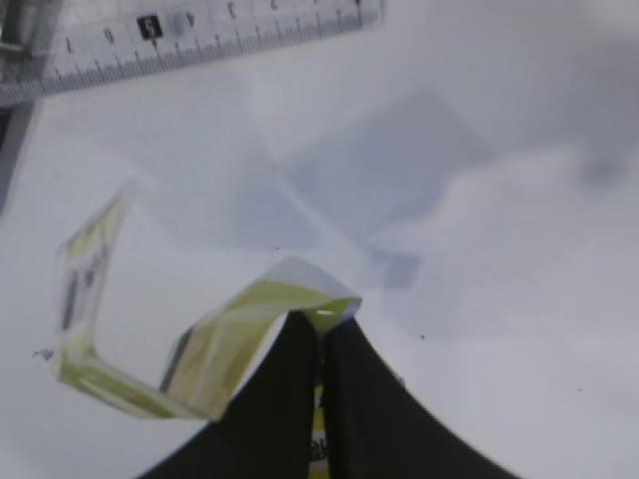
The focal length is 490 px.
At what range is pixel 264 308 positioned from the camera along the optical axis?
15.7cm

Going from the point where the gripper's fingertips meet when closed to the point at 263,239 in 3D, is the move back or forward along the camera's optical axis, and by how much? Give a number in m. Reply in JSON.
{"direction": "forward", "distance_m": 0.029}

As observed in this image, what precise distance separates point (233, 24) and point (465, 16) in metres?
0.056

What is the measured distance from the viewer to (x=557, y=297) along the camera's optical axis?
0.504ft

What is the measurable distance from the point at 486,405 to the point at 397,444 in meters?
0.123

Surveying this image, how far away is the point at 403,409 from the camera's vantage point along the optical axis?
0.249 ft

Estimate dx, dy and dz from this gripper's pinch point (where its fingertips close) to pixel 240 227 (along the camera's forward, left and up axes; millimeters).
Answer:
(27, 24, 24)

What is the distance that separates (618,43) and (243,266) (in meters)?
0.118

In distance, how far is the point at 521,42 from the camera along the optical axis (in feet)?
0.399

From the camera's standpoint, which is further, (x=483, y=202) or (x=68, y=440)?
(x=68, y=440)

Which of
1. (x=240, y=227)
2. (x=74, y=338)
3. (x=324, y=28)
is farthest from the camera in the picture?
(x=74, y=338)

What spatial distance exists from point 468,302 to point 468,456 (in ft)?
0.318

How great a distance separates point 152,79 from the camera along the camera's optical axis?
0.130 meters

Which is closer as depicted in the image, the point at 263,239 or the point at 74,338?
the point at 263,239

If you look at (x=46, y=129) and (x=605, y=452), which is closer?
(x=46, y=129)

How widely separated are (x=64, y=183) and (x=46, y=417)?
0.328 feet

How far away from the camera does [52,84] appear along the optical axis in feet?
0.415

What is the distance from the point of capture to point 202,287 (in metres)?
0.158

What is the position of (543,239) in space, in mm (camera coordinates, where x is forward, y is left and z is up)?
(145, -65, -5)

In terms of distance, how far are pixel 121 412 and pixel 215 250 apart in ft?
0.266

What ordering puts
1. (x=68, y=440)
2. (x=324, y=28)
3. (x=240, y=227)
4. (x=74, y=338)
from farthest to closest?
(x=68, y=440) → (x=74, y=338) → (x=240, y=227) → (x=324, y=28)

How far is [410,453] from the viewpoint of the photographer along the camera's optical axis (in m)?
0.064

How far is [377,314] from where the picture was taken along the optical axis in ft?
0.524

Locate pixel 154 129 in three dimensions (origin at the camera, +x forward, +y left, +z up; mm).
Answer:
(136, 46, 25)

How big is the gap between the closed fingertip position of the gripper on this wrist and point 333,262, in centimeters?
3.4

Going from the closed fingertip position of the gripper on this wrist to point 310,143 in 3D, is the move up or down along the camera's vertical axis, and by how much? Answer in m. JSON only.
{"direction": "up", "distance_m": 0.047}

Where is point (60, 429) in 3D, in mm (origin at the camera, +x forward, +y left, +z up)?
(189, 100, -80)
